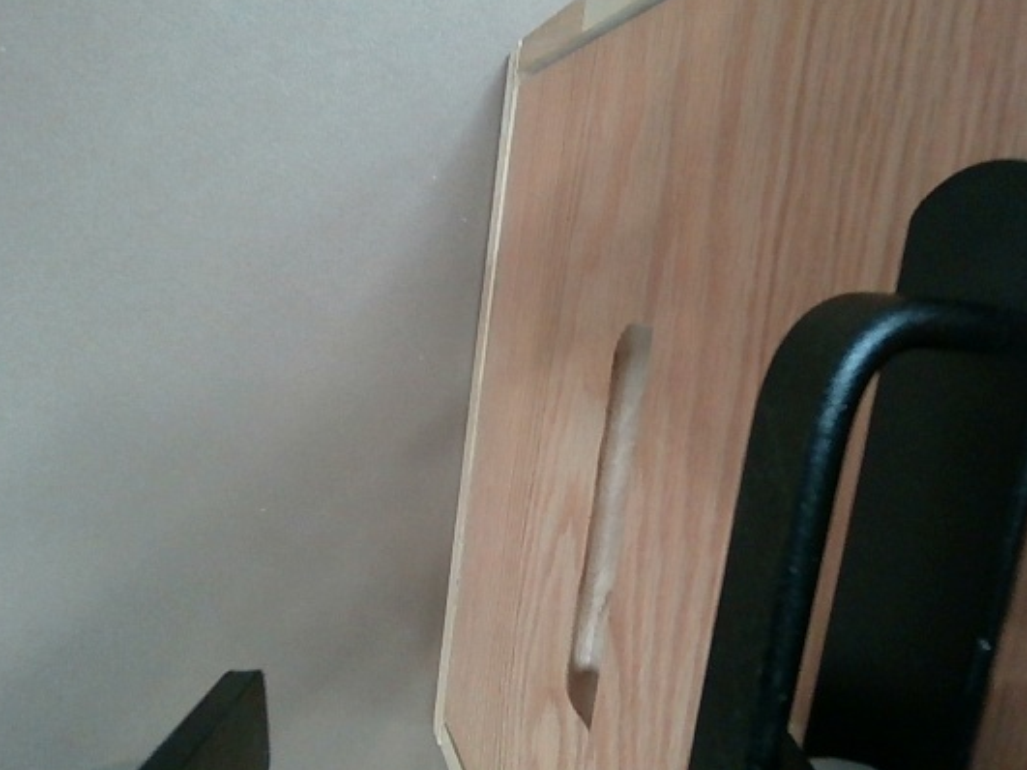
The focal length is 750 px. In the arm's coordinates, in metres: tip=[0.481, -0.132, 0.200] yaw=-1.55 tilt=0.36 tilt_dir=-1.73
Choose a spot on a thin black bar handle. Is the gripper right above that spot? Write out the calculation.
Thin black bar handle: pixel (830, 355)
Going straight down, the gripper lands at: (364, 435)
Error right in the picture ≈ 0.028 m
Error up in the picture ≈ 0.071 m
Picture right, in the arm's axes = (cos(yaw), sin(yaw)) = (cos(-1.55), sin(-1.55)) = (0.021, -1.000)
Picture up, in the arm's axes = (-sin(yaw), cos(yaw)) = (1.000, 0.021)
Move = error right · picture right + error up · picture up = 0.028 · (0.021, -1.000) + 0.071 · (1.000, 0.021) = (0.072, -0.027) m
Target = tip + move = (0.481, -0.132) + (0.072, -0.027) = (0.553, -0.159) m
Distance to move = √(0.072² + (-0.027)²) = 0.077 m
Lined up (within 0.02 m)? 0.077 ≥ 0.02, so no
